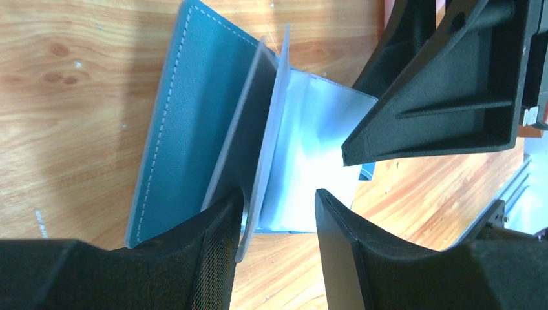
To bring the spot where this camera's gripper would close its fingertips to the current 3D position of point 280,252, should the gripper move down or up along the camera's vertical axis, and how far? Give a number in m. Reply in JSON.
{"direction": "down", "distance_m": 0.045}

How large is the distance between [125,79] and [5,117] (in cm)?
4.2

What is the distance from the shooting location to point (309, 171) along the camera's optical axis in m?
0.17

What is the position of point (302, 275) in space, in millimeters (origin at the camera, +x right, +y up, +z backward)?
(17, -85, -201)

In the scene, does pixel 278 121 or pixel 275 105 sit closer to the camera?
pixel 275 105

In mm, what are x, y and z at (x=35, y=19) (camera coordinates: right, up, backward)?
(-89, 50, -101)

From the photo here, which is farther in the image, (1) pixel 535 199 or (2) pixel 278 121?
(1) pixel 535 199

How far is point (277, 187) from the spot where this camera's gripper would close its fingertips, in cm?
1.5

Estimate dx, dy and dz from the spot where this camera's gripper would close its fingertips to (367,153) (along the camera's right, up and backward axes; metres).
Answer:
(0.049, 0.021, -0.004)

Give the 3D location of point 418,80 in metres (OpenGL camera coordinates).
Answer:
(0.067, 0.037, -0.133)

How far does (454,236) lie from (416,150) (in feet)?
0.99

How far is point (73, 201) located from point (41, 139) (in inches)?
1.06

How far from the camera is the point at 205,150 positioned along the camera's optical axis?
127mm

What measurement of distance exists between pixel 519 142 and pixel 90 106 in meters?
0.69

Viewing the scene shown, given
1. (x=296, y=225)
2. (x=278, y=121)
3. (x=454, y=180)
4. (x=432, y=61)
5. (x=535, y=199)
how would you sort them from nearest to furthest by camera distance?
1. (x=432, y=61)
2. (x=278, y=121)
3. (x=296, y=225)
4. (x=454, y=180)
5. (x=535, y=199)

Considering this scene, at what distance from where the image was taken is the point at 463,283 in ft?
0.12

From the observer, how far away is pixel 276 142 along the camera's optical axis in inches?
6.31

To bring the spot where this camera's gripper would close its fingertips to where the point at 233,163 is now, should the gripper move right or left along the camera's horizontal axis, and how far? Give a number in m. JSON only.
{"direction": "left", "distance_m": 0.020}

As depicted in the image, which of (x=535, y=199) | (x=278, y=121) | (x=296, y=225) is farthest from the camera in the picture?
(x=535, y=199)

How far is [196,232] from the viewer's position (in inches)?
3.37

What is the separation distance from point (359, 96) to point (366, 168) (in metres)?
0.06

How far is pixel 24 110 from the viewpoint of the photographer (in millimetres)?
101

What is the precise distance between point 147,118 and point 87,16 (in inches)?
1.77

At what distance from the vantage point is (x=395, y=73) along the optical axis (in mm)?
176

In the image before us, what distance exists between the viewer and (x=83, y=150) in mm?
113

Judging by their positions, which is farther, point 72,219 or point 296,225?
point 296,225

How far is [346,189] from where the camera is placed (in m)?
0.19
